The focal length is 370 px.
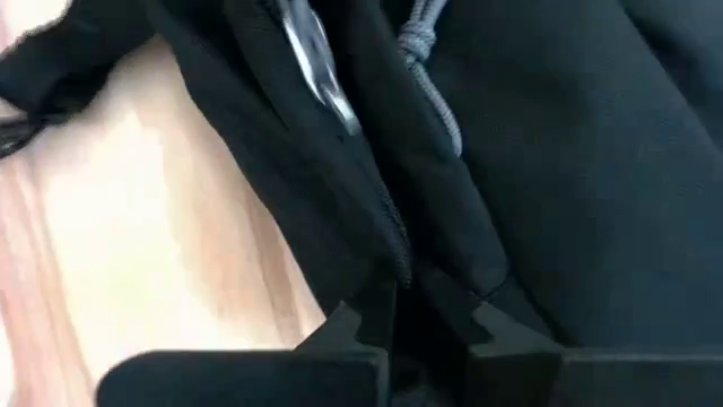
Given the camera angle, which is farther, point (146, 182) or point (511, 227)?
point (146, 182)

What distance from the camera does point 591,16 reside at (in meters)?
0.13

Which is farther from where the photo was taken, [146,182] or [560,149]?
[146,182]

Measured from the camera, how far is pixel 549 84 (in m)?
0.13

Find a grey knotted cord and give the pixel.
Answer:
(416,41)

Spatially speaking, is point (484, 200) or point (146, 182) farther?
point (146, 182)

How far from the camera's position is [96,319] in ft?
0.48

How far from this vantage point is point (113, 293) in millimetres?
149

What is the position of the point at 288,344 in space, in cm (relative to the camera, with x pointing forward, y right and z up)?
(17.6, -3.6, -6.6)

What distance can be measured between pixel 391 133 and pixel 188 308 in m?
0.12

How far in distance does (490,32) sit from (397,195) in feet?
0.23

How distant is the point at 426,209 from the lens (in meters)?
0.11

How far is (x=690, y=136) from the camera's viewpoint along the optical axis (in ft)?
0.45

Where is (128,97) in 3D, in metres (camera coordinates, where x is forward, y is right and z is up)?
(0.150, -0.097, 0.045)

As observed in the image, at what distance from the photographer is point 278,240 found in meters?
0.17

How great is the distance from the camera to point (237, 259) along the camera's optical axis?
0.17 metres

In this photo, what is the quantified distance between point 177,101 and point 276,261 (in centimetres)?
8.3

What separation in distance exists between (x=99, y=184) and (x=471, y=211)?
144 mm
